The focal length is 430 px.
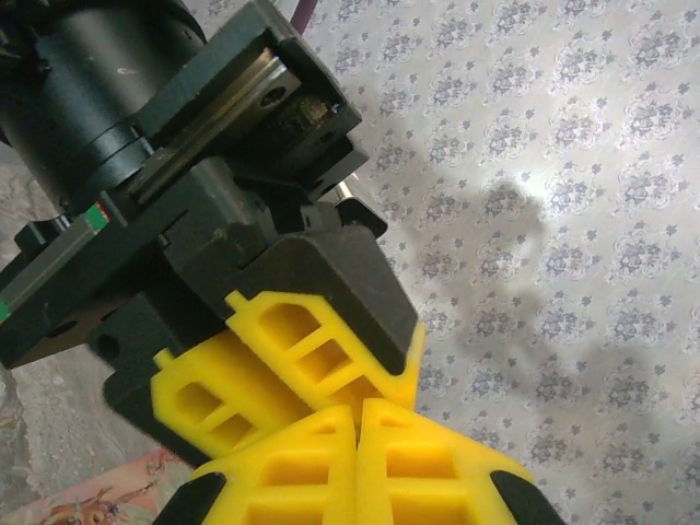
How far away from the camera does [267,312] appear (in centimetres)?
8.4

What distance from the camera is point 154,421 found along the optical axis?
0.095 metres

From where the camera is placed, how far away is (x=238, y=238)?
80 millimetres

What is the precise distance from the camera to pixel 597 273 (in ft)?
1.874

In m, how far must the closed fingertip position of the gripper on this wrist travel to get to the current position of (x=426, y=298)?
0.579

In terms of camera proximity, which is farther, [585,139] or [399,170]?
[399,170]

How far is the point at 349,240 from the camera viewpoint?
0.106m

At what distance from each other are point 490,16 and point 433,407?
23.37 inches

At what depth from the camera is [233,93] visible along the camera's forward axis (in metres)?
0.081

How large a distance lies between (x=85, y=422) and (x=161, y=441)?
0.410 meters

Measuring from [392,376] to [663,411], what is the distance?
0.614m

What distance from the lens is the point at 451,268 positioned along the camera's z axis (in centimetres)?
64.7

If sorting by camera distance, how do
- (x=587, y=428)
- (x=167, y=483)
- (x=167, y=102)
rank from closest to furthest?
(x=167, y=102) → (x=167, y=483) → (x=587, y=428)

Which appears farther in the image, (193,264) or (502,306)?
(502,306)

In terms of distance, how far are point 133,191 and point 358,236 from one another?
2.16 inches

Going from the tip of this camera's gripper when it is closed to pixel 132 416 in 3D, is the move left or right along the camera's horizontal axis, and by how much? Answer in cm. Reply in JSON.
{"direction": "left", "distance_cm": 5.0}

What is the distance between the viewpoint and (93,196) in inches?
3.56

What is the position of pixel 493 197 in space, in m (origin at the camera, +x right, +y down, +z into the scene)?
(0.208, -0.096, 0.625)

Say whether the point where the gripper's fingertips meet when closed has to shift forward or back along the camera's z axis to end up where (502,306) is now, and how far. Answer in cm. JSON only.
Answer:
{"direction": "forward", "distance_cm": 52.3}

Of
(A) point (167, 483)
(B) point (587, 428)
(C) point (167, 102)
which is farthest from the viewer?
(B) point (587, 428)

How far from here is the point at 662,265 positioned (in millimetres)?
544

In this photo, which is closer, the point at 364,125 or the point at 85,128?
the point at 85,128

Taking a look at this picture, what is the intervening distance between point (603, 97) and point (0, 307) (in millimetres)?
678

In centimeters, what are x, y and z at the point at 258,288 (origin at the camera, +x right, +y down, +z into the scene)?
(-1.8, 0.5, 8.3)

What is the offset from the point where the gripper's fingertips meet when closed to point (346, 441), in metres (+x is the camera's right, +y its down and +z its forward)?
(-0.002, -0.005, -0.020)

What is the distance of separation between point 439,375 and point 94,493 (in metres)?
0.472

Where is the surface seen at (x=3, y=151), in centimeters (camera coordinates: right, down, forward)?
(-51.5, -16.5, 62.7)
